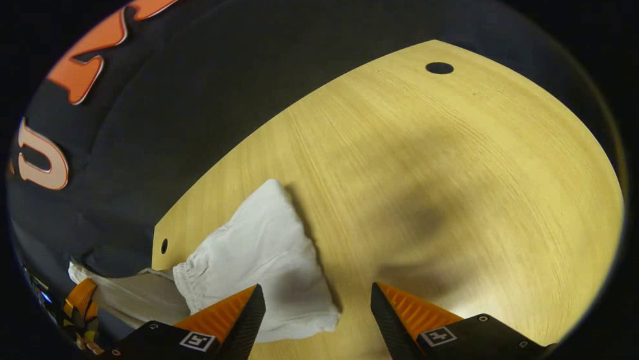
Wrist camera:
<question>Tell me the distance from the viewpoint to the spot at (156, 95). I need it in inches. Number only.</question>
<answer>10.8</answer>
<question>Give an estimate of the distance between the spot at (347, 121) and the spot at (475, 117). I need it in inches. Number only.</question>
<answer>8.1</answer>
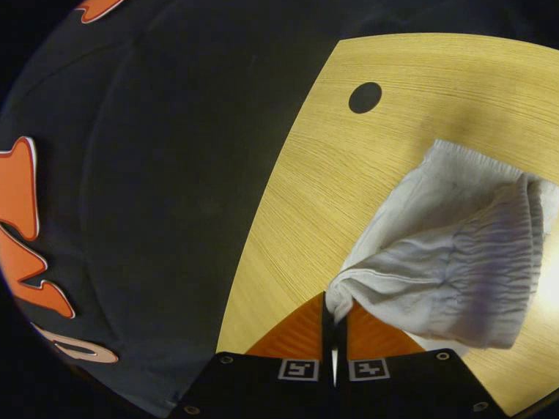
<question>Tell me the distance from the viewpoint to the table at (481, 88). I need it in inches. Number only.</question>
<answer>5.6</answer>
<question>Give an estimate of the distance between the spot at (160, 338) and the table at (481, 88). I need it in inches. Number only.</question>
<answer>32.5</answer>
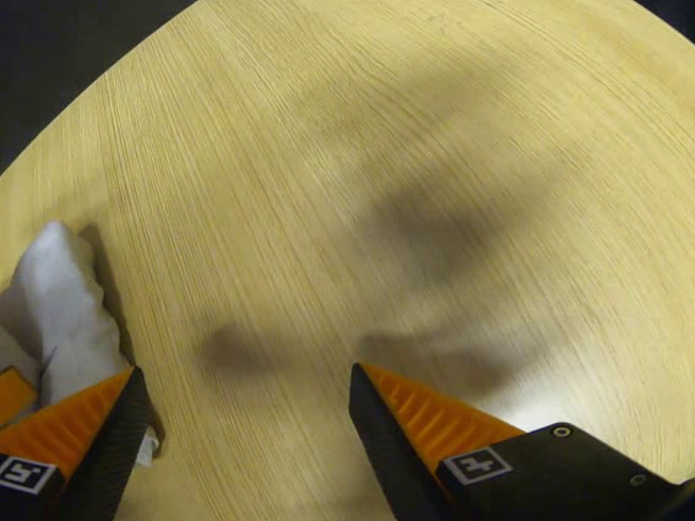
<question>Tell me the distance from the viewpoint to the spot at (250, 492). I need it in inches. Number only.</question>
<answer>7.8</answer>
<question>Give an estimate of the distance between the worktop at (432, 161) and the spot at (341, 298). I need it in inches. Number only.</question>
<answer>3.9</answer>
